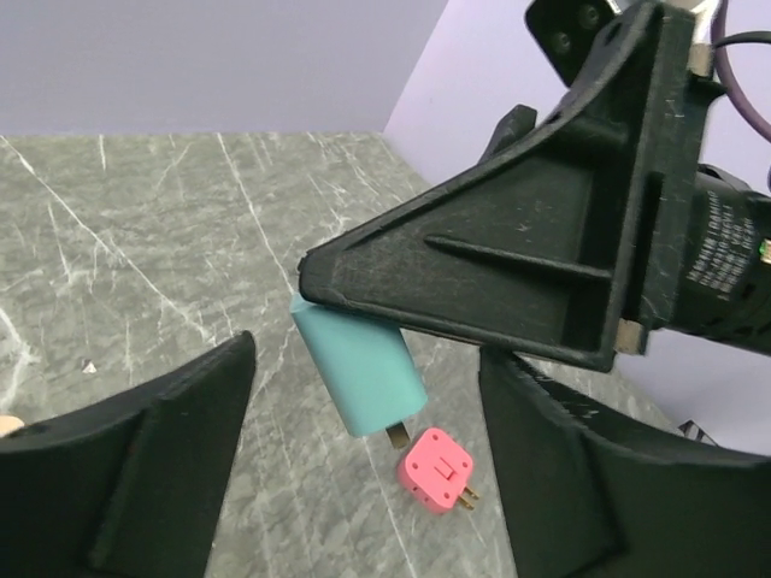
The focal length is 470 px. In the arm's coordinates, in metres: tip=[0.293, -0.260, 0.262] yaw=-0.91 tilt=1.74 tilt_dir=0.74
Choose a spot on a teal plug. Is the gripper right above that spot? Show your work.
Teal plug: pixel (359, 373)
Spot straight below the gripper: (365, 348)
Offset right in the image ≈ -0.005 m
Offset up in the image ≈ -0.018 m
Image right, in the arm's axes = (cos(yaw), sin(yaw)) = (cos(-0.91), sin(-0.91)) = (0.614, -0.790)
Image up, in the arm's axes = (-sin(yaw), cos(yaw)) = (0.790, 0.614)
Move = offset right × image right + offset up × image up = -0.005 × (0.614, -0.790) + (-0.018) × (0.790, 0.614) = (-0.017, -0.007) m
New position = tip + move = (0.293, -0.260) + (-0.017, -0.007) = (0.276, -0.267) m
Length of the move = √((-0.017)² + (-0.007)²) = 0.018 m
Lined up (within 0.02 m)? 0.018 < 0.02, so yes
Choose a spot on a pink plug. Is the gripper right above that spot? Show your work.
Pink plug: pixel (439, 469)
Spot straight below the gripper: (365, 348)
Offset right in the image ≈ 0.166 m
Offset up in the image ≈ 0.114 m (as if seen from straight overhead; perspective puts the point's pixel below the landing spot)
Image right, in the arm's axes = (cos(yaw), sin(yaw)) = (cos(-0.91), sin(-0.91)) = (0.614, -0.790)
Image up, in the arm's axes = (-sin(yaw), cos(yaw)) = (0.790, 0.614)
Move = offset right × image right + offset up × image up = 0.166 × (0.614, -0.790) + 0.114 × (0.790, 0.614) = (0.192, -0.061) m
New position = tip + move = (0.293, -0.260) + (0.192, -0.061) = (0.485, -0.321) m
Length of the move = √(0.192² + (-0.061)²) = 0.201 m
Lined up (within 0.02 m)? 0.201 ≥ 0.02, so no
